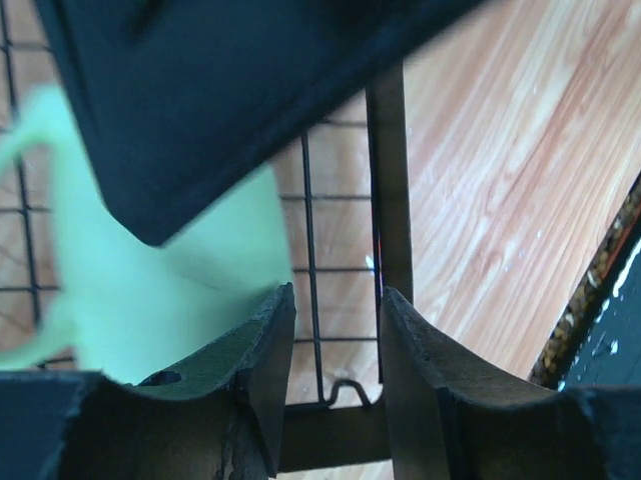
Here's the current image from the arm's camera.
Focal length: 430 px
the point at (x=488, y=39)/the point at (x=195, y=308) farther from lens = point at (x=488, y=39)
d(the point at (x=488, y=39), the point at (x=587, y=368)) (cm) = 20.8
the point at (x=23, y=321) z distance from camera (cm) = 22.3
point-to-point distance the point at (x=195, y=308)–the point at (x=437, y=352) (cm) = 9.5
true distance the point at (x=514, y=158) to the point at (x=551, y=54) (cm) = 6.4
